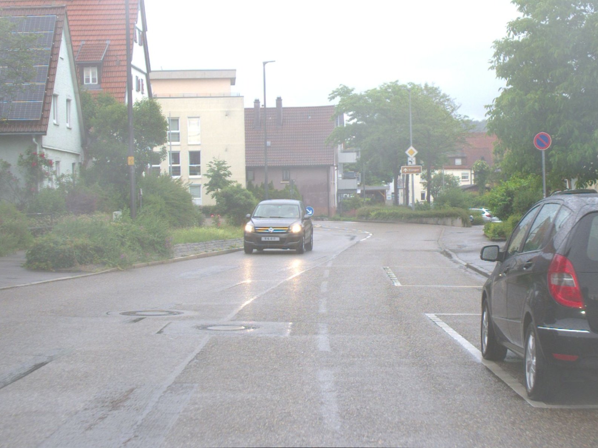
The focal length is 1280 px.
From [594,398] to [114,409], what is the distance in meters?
3.60

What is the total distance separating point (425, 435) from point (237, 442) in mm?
1261

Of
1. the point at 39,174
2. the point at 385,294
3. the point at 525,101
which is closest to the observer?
the point at 385,294

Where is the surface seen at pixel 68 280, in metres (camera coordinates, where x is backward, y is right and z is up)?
(-23.54, -4.23, -1.04)

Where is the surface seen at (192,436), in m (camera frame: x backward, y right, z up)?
(-8.21, -0.68, -1.36)

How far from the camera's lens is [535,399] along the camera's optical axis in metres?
9.63

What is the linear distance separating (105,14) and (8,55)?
2793 centimetres

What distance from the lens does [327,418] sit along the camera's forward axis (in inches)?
356

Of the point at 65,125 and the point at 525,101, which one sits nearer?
the point at 525,101

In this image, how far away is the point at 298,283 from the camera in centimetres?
2369

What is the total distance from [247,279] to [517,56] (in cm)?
1553

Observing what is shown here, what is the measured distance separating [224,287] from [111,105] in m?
30.1

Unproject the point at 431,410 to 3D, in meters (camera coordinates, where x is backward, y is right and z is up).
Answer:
(-9.44, 0.97, -1.37)

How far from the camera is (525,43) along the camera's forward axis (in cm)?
3685

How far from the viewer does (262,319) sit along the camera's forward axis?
16101 millimetres

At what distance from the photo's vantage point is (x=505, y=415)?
9147 mm

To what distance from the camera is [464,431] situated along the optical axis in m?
8.65

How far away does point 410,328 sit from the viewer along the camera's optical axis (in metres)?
15.3

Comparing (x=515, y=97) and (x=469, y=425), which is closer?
(x=469, y=425)

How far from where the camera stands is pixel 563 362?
9.35 meters

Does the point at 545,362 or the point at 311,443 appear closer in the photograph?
the point at 311,443

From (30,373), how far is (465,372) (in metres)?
3.85

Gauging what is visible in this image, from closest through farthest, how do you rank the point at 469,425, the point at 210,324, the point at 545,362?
1. the point at 469,425
2. the point at 545,362
3. the point at 210,324
